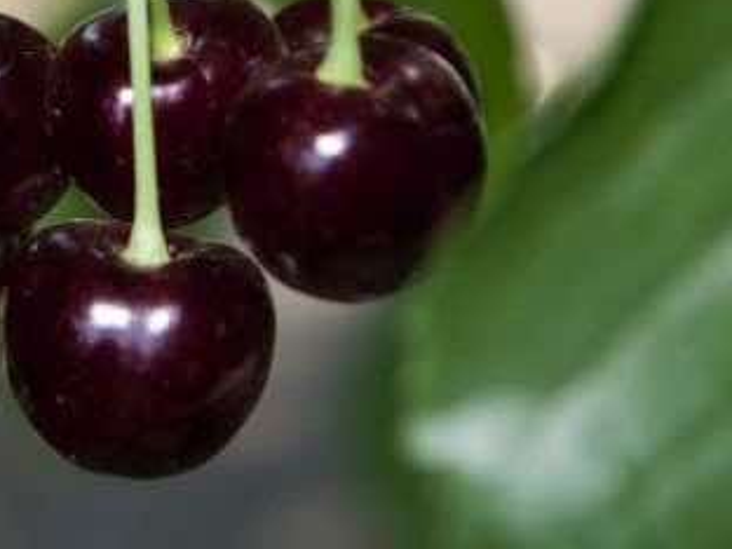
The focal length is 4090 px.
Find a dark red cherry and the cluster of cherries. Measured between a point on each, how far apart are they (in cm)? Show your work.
Dark red cherry: pixel (134, 348), depth ≈ 37.5 cm
Cluster of cherries: pixel (45, 132), depth ≈ 40.2 cm
Gap across the image ≈ 2.0 cm
Depth gap = 40.2 - 37.5 = 2.7 cm
Distance = √(gap across the image² + depth gap²) = √(2.0² + 2.7²) = 3.4 cm
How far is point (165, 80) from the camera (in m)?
0.393
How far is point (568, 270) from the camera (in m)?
0.266
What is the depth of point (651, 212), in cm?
26.8
